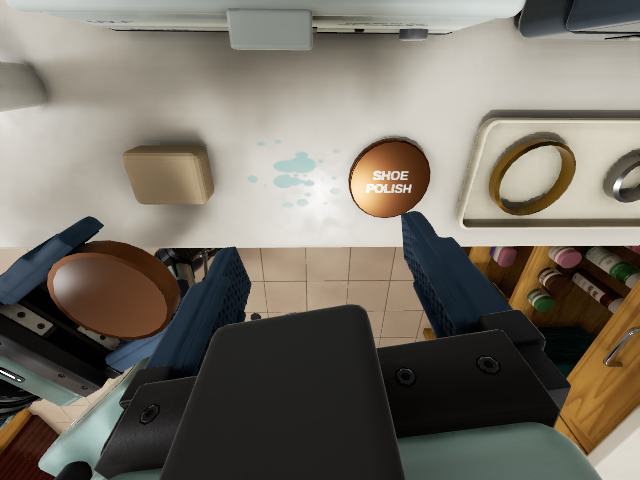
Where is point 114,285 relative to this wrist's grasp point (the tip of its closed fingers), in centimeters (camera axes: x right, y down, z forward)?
(-12.4, 2.1, 1.3)

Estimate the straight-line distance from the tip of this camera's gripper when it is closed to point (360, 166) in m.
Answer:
0.120

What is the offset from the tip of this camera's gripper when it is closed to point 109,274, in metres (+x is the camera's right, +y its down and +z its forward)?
(-0.124, 0.014, 0.008)

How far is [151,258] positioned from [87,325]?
69mm

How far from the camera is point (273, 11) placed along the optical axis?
0.431 ft

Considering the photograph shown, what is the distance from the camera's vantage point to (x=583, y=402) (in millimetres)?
643

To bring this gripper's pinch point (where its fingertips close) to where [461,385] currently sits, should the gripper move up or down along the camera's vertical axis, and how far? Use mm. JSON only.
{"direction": "down", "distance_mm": 24}

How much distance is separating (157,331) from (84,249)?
6.8 centimetres

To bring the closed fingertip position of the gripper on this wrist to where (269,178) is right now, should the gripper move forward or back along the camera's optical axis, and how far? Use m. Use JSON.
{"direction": "forward", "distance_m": 0.103}

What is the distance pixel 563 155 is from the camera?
9.76 inches

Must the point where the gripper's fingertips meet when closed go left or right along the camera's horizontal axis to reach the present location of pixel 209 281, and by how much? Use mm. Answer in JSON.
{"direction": "left", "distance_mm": 51}

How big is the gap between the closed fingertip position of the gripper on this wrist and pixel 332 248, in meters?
1.141

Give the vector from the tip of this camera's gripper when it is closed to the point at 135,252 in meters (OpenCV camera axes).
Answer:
(-0.111, 0.001, 0.011)

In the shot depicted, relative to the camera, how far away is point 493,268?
47.78 inches

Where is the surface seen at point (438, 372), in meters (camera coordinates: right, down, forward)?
(0.026, 0.029, 0.062)

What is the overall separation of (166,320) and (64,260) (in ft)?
0.215

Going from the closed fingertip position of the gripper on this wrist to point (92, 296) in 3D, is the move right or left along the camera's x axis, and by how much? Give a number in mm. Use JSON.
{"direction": "left", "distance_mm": 140}

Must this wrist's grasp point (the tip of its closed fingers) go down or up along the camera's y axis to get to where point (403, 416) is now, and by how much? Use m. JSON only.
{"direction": "down", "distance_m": 0.029}

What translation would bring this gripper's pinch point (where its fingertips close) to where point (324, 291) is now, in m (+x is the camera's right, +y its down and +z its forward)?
(0.022, 0.252, 1.268)

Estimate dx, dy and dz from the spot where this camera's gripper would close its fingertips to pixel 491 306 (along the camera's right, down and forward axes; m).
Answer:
(0.051, 0.014, -0.073)
